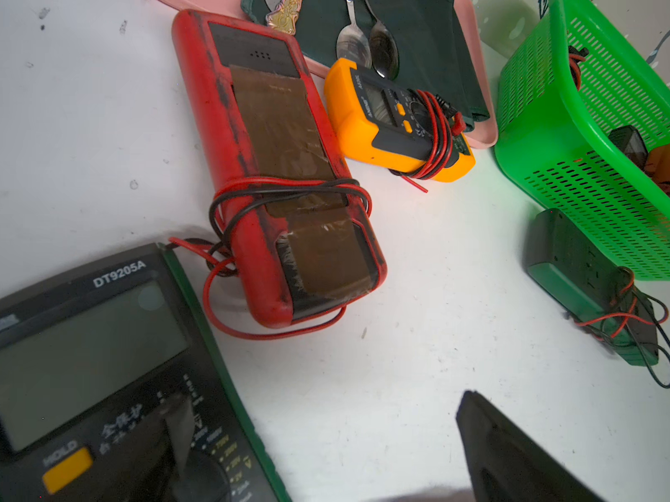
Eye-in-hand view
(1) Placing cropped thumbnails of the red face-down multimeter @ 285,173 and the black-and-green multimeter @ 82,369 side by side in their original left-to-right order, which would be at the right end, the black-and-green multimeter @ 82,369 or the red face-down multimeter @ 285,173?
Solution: the red face-down multimeter
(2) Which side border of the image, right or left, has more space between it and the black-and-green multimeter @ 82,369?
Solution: right
